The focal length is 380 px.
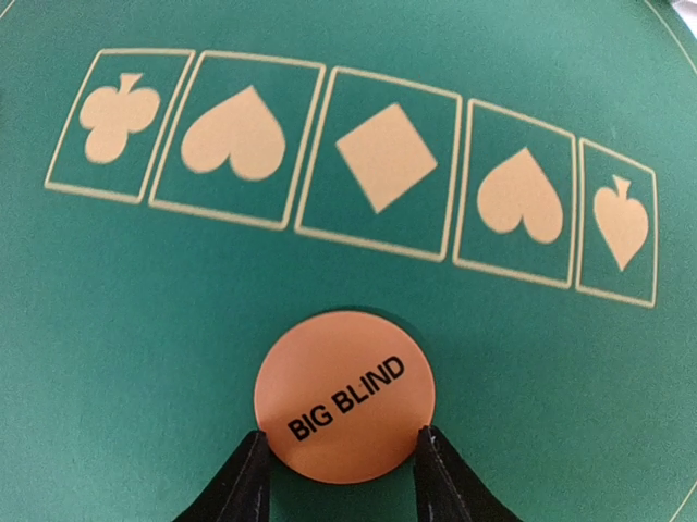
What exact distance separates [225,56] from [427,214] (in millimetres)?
83

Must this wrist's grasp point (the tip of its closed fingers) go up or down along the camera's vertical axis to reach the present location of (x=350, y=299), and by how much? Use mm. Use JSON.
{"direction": "up", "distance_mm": 41}

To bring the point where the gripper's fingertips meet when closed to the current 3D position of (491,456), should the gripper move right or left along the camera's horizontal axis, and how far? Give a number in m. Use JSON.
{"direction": "right", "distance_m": 0.045}

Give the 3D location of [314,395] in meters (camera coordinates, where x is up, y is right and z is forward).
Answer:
(-0.035, -0.007, 0.093)

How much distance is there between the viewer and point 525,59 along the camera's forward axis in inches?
4.54

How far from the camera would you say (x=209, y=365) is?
0.10m

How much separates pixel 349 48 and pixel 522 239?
83mm

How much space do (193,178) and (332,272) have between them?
0.161ft

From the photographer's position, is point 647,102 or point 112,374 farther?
point 647,102

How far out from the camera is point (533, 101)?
0.11 m

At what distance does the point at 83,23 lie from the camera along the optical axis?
0.356 ft

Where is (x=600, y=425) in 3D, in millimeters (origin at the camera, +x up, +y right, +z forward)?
(-58, 91, 100)

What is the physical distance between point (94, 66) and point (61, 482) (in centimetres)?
14.9

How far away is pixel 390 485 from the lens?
95 millimetres

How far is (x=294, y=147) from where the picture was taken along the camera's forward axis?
4.16 inches

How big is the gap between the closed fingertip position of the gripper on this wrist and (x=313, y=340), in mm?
31

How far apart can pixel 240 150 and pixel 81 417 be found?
0.321 ft

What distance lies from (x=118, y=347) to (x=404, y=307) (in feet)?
0.28

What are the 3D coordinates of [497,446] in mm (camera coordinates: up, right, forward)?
(-57, 48, 98)

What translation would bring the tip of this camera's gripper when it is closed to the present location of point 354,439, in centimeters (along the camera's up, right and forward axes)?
(0.4, 0.3, -0.3)

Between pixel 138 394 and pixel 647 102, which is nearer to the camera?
pixel 138 394

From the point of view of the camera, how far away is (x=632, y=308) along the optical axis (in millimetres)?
106

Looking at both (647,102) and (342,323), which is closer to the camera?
(342,323)

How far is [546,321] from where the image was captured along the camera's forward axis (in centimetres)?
10.3

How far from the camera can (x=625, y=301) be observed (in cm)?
10.6
